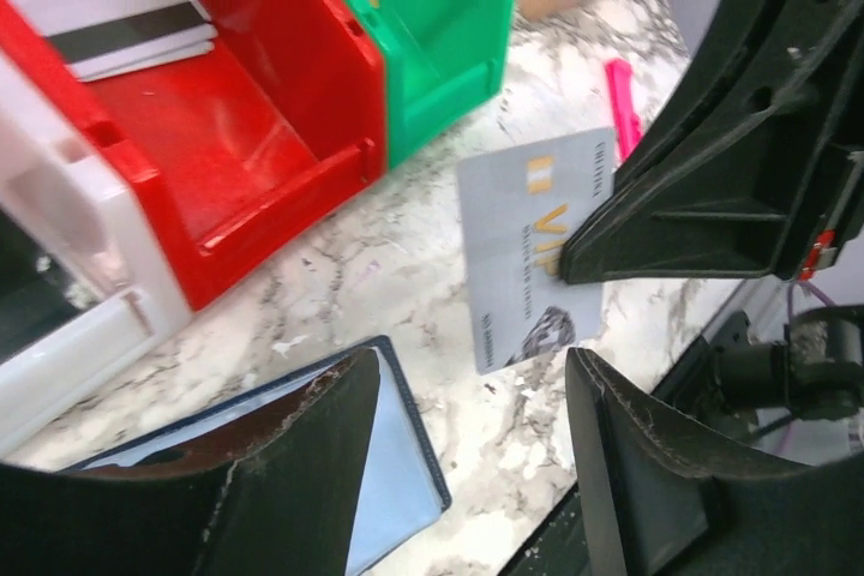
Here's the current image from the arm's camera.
Input: How far sideways must you move the gripper to be aligned with the silvery-grey card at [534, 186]?
Output: Right by 1.8 cm
